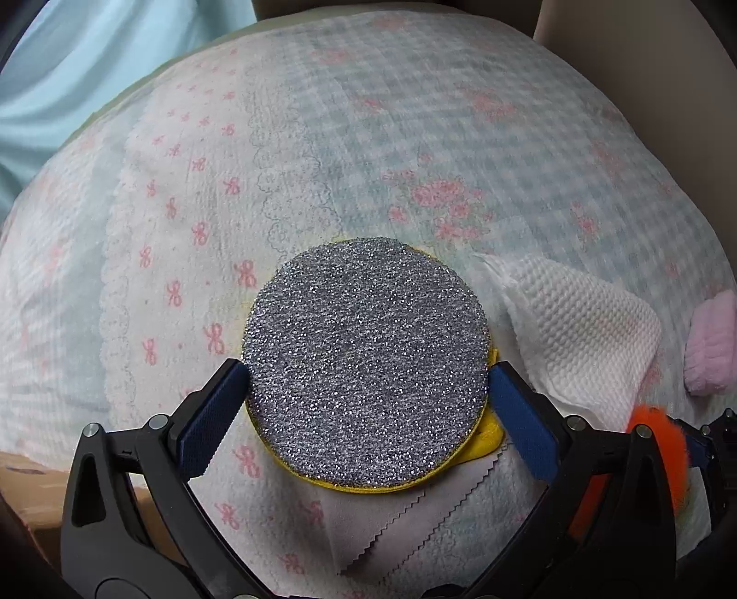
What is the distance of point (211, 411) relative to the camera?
0.244 ft

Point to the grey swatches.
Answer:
(383,530)

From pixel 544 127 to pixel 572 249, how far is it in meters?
0.109

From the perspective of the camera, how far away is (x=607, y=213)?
0.133 meters

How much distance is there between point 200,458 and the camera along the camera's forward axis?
0.062 metres

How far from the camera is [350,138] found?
15.7 cm

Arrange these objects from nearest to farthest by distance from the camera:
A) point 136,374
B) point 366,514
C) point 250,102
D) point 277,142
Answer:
point 366,514, point 136,374, point 277,142, point 250,102

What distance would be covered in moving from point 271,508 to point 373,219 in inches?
5.71

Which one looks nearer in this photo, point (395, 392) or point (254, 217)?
point (395, 392)

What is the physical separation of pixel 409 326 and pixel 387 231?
5.2cm

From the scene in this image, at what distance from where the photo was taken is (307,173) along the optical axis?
148 millimetres

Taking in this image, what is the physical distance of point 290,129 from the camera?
16.3 centimetres

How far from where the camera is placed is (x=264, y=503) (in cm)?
9.0

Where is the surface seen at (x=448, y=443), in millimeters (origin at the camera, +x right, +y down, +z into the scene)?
(29, 57, 87)

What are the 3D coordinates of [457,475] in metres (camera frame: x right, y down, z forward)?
(0.036, 0.079, 0.093)

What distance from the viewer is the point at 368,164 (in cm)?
14.8

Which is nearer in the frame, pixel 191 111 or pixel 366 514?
pixel 366 514

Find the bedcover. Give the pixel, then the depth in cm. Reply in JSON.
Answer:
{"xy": [184, 231], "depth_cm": 13.9}

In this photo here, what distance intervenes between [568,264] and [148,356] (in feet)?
0.754
